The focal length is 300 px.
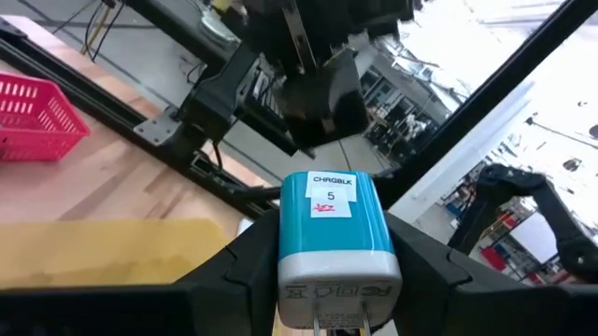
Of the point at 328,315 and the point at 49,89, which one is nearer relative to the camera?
the point at 328,315

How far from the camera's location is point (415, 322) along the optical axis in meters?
0.07

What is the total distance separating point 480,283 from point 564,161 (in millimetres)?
4080

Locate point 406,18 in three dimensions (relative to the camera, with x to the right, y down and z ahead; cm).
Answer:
(7.2, -10.5, 20.6)

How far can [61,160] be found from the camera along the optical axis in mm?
404

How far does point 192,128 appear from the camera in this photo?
537 mm

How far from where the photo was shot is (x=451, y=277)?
0.06 meters

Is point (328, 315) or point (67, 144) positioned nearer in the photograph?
point (328, 315)

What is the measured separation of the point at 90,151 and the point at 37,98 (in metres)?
0.09

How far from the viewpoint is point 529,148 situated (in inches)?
130.34

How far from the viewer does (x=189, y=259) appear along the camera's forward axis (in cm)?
41.3

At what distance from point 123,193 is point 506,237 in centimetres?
418.6

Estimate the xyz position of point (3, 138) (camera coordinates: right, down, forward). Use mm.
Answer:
(-327, -35, 329)

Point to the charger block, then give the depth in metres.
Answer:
(332, 233), 0.080 metres

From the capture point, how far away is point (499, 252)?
3.60 meters

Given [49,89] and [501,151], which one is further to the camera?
[501,151]

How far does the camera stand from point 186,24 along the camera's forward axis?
0.78 meters

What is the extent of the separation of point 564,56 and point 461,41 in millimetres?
1162
